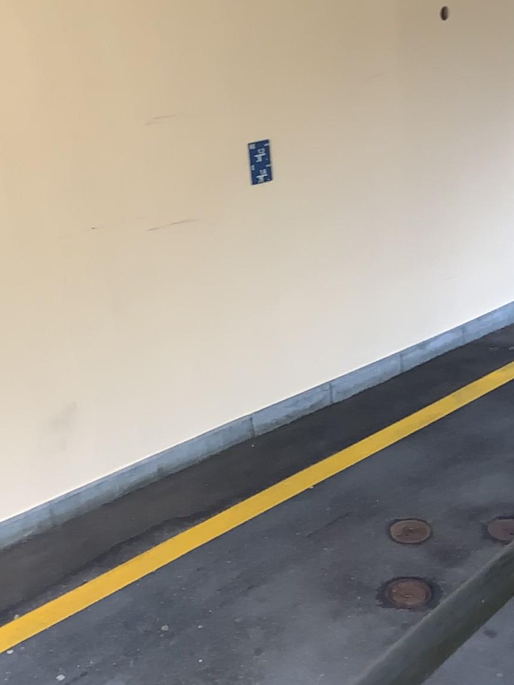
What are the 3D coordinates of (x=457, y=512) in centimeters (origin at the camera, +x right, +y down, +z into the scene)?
(96, 81, 449)

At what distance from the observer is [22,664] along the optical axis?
3.80 m

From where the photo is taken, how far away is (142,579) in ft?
14.0

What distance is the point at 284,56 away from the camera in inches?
194

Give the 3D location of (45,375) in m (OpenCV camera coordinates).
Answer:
(-1.03, 0.16, 4.57)

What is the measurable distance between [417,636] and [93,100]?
3.86 m

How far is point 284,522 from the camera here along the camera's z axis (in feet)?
15.2

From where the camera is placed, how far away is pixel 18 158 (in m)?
4.22

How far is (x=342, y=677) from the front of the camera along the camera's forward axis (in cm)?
355

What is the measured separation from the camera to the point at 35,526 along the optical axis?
4701 millimetres

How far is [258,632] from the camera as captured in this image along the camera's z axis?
3.83 metres

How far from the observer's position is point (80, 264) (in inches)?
179

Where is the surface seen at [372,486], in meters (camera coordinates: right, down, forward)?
(0.60, 0.74, 4.85)
